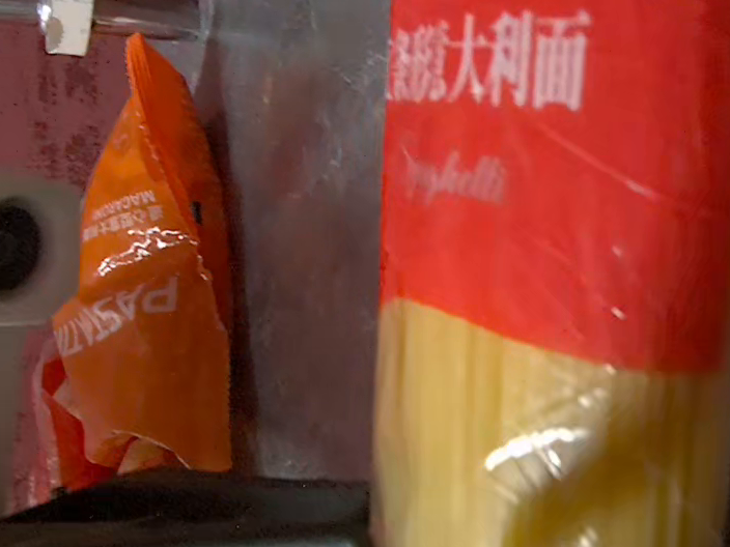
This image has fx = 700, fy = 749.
Given 0.2 metres, is the spot at pixel (x=649, y=485) nearer the camera than that? yes
Range to the spot at pixel (x=613, y=109) in m? 0.083
Which is at a greater distance from the camera, the spot at pixel (x=437, y=516) or the spot at pixel (x=222, y=255)? spot at pixel (x=222, y=255)
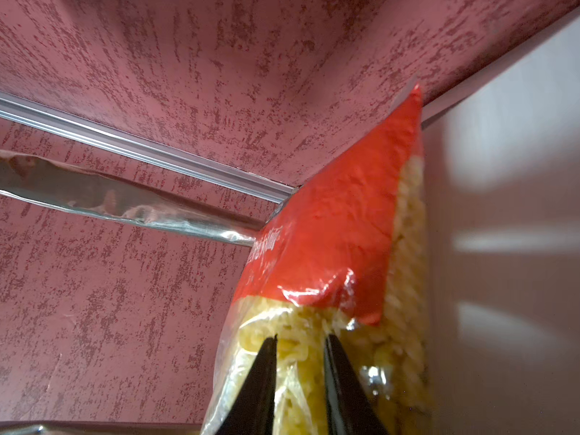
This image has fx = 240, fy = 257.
Given 0.3 metres, is the spot at pixel (x=13, y=275) nearer the camera than that? no
Range to the spot at pixel (x=320, y=264) in m? 0.096
Which is at a greater distance from the camera, the spot at pixel (x=448, y=135) or the spot at pixel (x=548, y=102)? spot at pixel (x=448, y=135)
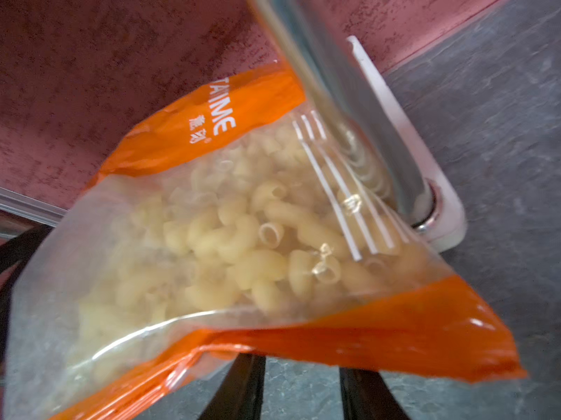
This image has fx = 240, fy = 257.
Given 0.5 metres, is the spot at pixel (x=154, y=125) nearer the camera than that? yes
Range to the spot at pixel (x=232, y=14) in m? 0.243
Which is at a greater distance from the camera, the spot at pixel (x=282, y=109) or the spot at pixel (x=228, y=380)? spot at pixel (x=282, y=109)
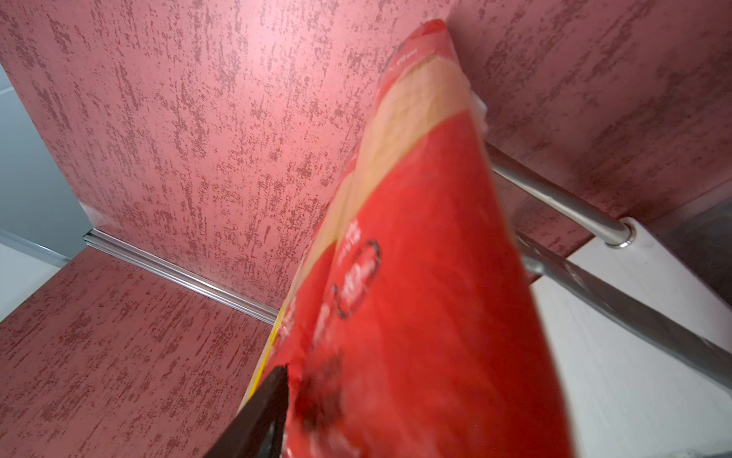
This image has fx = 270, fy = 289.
Given 0.43 metres, is the spot at pixel (x=584, y=343) nearer the camera than that? yes
Range to the spot at pixel (x=655, y=422) in m? 0.235
Which is at a greater distance from the camera, the spot at pixel (x=90, y=426) or the spot at pixel (x=619, y=378)? spot at pixel (x=90, y=426)
